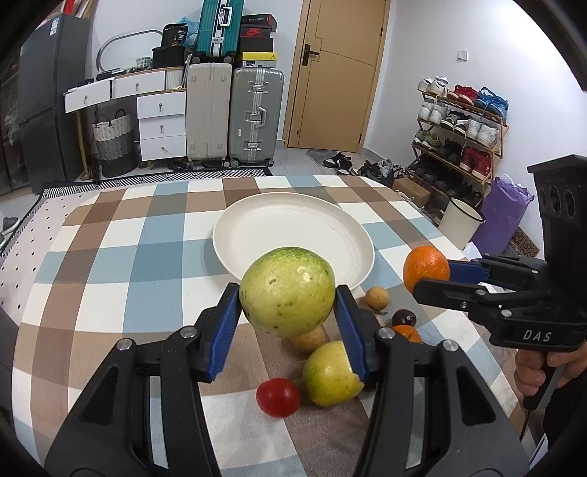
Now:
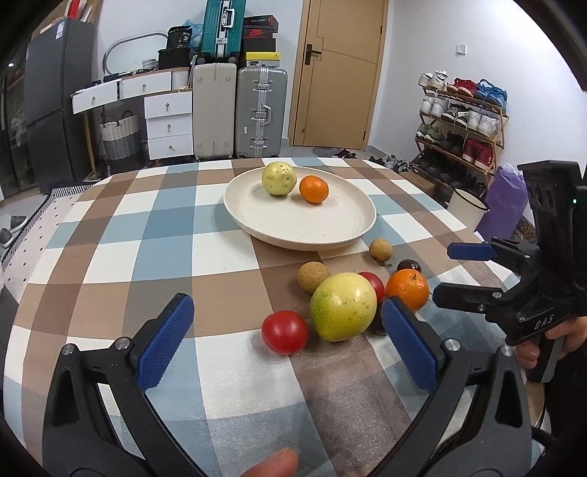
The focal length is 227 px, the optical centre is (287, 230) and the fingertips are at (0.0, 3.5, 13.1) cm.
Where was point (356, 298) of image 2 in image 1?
[349, 375]
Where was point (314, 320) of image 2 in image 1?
[307, 389]
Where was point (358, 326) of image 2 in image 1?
[349, 396]
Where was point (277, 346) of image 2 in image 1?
[271, 411]
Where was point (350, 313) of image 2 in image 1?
[342, 388]
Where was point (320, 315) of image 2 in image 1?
[313, 387]
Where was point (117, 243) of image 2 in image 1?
[105, 284]
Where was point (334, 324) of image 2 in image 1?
[326, 396]
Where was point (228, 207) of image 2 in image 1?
[216, 247]
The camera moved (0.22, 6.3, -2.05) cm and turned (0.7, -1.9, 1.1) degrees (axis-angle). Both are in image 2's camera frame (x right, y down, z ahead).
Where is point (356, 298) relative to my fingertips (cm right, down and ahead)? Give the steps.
Same point in image 1: (349, 375)
Lens distortion: too large to triangulate
Depth by eye ≈ 17.0 cm
Right of the camera ≈ 5.6 cm
Down from the camera ≈ 5.5 cm
From the fingertips = (right, down, depth) - fingertips = (5.6, 5.5, 17.0) - (0.0, 3.5, 13.1) = (5.6, 2.0, 3.9) cm
Between the fingers? no
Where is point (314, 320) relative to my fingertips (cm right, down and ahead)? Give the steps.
Same point in image 1: (307, 389)
Lens distortion: too large to triangulate
Depth by eye ≈ 18.1 cm
Right of the camera ≈ 2.3 cm
Down from the camera ≈ 7.7 cm
From the fingertips = (right, down, depth) - fingertips = (2.3, 7.7, 18.1) - (0.0, 3.5, 13.1) = (2.3, 4.2, 5.0) cm
Between the fingers? no
